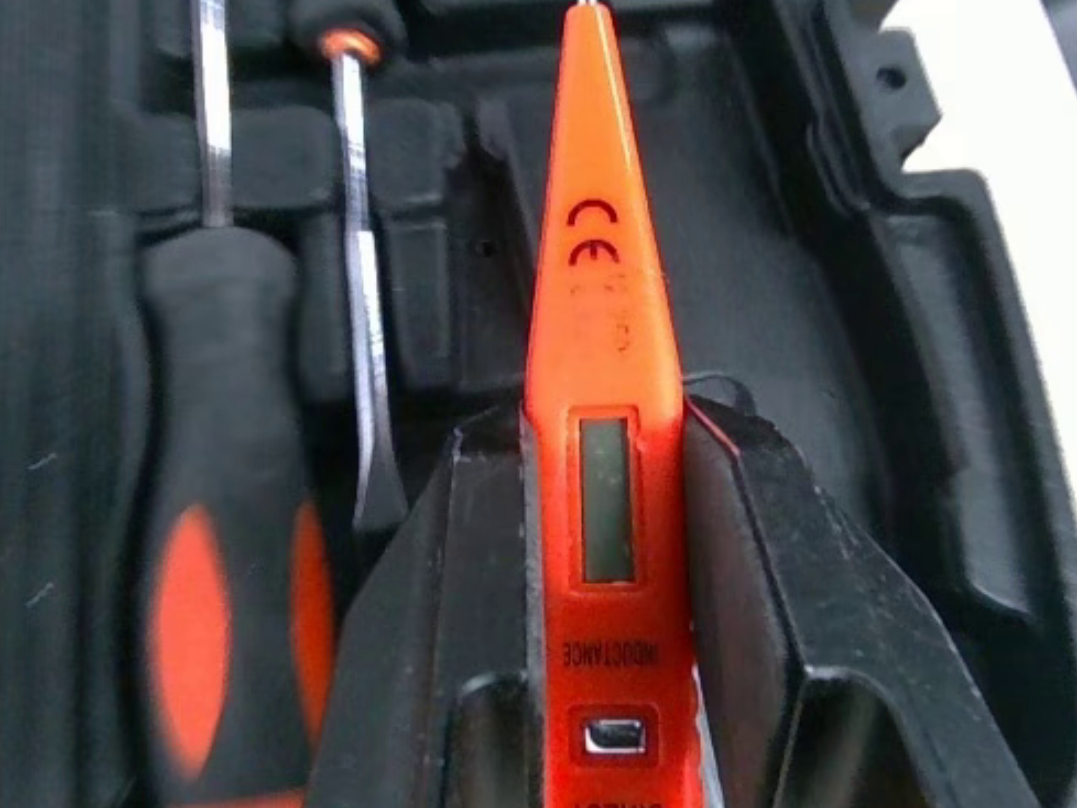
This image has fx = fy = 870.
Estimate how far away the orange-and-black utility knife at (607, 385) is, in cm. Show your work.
True size ≈ 1.5 cm
Endpoints: (526, 389), (680, 383)
Size in pixels = √((680 - 526)² + (389 - 383)²) = 154 px
Depth = focal length · true size / size in pixels = 870 · 1.5 / 154 = 8.5 cm
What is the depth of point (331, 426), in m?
0.13
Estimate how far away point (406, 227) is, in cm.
13.9
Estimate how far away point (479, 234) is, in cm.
14.2
